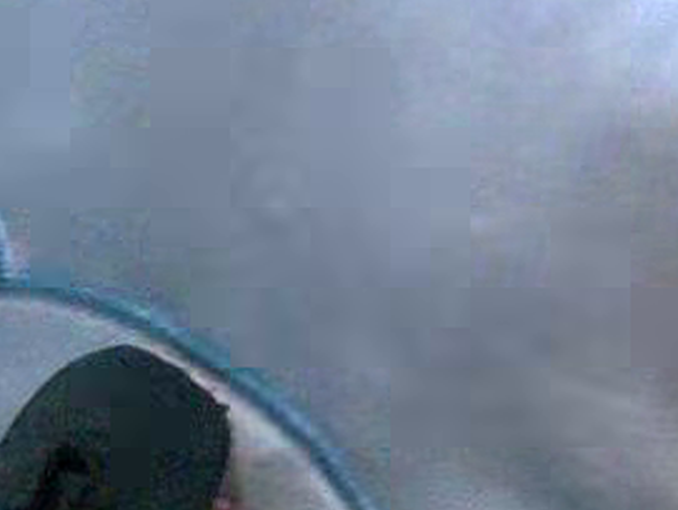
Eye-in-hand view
From where this photo was taken, how far away is the surface at [36, 226]? (in millimeters) No need to be exact. Answer in JSON.

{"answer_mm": 116}

Could you check if the surface at [456, 251] is closer to the camera than 200mm? Answer in JSON.

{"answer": true}

Please compute the straight-line distance between the surface at [456, 251] and the surface at [16, 166]. (in millimeters) No need to be exact. Answer in JSON.

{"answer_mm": 52}

Guess how far the surface at [361, 446] is from the lens. (in millimeters) No need to be exact. Answer in JSON.

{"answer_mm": 101}

Report the depth value at the surface at [356, 123]. (in millimeters) No need to be exact. Answer in JSON.

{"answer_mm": 98}

